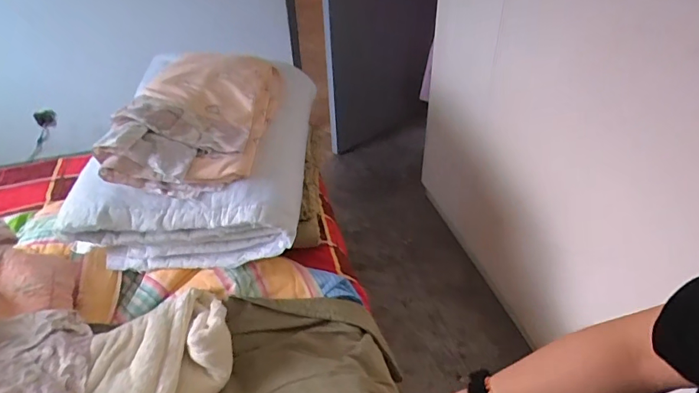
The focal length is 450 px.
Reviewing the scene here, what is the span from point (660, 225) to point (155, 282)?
108.7cm

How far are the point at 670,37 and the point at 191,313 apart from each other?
945mm

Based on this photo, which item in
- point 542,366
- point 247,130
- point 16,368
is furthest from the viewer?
point 247,130

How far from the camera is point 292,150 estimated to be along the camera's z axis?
4.021 ft

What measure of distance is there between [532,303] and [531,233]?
0.316m

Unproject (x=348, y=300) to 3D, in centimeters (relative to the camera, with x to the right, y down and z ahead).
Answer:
(-0.2, 23.8, 102.5)

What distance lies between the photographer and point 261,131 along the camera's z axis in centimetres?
107.6

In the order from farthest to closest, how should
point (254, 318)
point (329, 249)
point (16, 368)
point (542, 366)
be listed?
point (329, 249)
point (254, 318)
point (16, 368)
point (542, 366)

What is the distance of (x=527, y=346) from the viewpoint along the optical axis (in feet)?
4.537

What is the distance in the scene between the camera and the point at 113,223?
924 millimetres

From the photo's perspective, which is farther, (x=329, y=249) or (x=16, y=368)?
(x=329, y=249)

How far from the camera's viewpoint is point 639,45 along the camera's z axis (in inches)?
24.61

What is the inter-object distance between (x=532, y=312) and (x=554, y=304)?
0.146 meters

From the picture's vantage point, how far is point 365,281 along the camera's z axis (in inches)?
64.76

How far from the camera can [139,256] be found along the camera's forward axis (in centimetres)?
103.2

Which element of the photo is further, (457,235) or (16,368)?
(457,235)

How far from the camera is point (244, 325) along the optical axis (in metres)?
0.923

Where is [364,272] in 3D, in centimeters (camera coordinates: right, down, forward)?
(5.5, 27.9, 164.0)

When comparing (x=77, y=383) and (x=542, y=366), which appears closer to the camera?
(x=542, y=366)

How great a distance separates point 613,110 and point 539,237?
1.315ft

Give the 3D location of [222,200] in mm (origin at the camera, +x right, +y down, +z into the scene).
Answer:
(-269, 8, 947)

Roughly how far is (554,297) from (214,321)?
83.3cm

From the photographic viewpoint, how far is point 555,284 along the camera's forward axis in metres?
1.105
